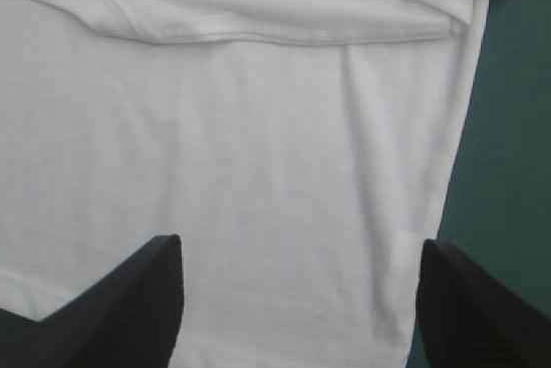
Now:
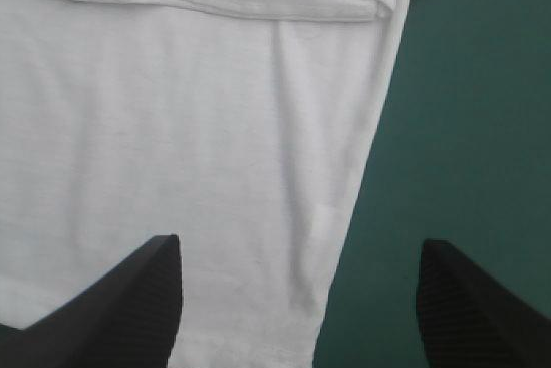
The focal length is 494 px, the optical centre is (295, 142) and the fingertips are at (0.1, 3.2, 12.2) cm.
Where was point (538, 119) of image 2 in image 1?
out of view
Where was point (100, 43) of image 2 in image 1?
[179, 81]
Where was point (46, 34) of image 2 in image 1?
[130, 77]
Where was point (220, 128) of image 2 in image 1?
[294, 155]
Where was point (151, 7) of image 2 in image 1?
[223, 43]
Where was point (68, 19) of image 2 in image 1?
[149, 61]
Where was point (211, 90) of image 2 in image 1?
[283, 119]
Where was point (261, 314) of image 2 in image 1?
[345, 343]
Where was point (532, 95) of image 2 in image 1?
out of view
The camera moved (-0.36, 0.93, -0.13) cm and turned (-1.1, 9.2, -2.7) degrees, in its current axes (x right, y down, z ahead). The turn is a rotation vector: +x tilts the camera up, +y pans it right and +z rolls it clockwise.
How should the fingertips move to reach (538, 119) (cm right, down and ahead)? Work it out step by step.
In image 1: out of view, so can't triangulate
Estimated depth ≈ 31.3 cm
Right of the camera ≈ 15.2 cm
Down from the camera ≈ -1.4 cm
From the fingertips = (right, down, depth) − fingertips = (15.2, -1.4, 31.3) − (0.1, 3.2, 12.2) = (15.1, -4.6, 19.1) cm
If I closed now, would that point be between the fingertips? no
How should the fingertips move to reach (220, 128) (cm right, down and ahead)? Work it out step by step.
In image 1: (294, 155)
Lens distortion: small
With the camera's turn undone = (294, 155) rotated by (1.1, -9.2, 2.7) degrees = (214, 144)
Disparity in y = 144 − 128 = 16 px
Pixels from centre = 144 − 142 = 2 px
Depth = (focal length × move down − pixels from centre × move ahead) ÷ disparity = (494 × 0.93 − 2 × (-0.13)) ÷ 16 = (459.42 − (-0.26)) ÷ 16 = 459.68 ÷ 16 = 28.7 cm
Right of the camera = (x − centre x) × depth ÷ focal length = (220 − 295) × 28.7 ÷ 494 = -4.4 cm
Down from the camera = (y − centre y) × depth ÷ focal length = (128 − 142) × 28.7 ÷ 494 = -0.8 cm
From the fingertips = (right, down, depth) − fingertips = (-4.4, -0.8, 28.7) − (0.1, 3.2, 12.2) = (-4.5, -4.0, 16.5) cm
If I closed now, would that point be between the fingertips? no
